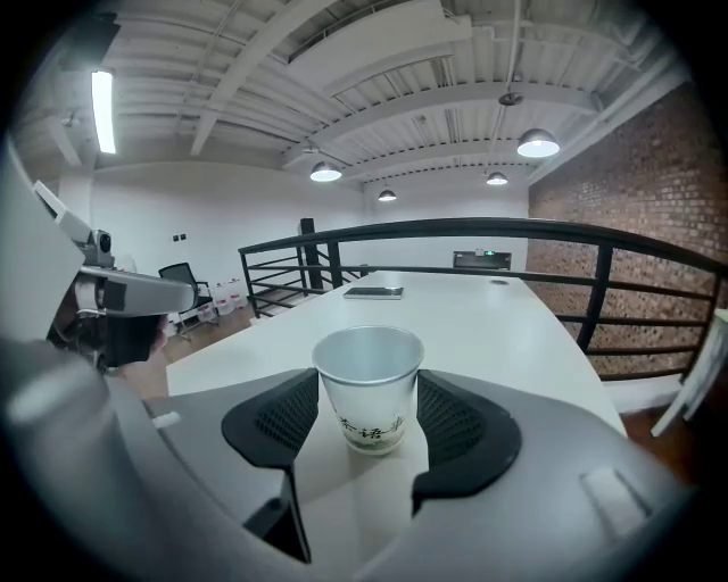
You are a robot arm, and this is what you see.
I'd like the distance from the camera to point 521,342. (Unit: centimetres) About 20.5 cm.
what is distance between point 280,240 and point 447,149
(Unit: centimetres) About 415.6 cm.
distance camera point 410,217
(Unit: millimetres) About 5511 mm.
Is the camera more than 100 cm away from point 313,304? No.
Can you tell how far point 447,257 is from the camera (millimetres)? About 5075 mm.
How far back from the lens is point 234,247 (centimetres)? About 273.9 cm.
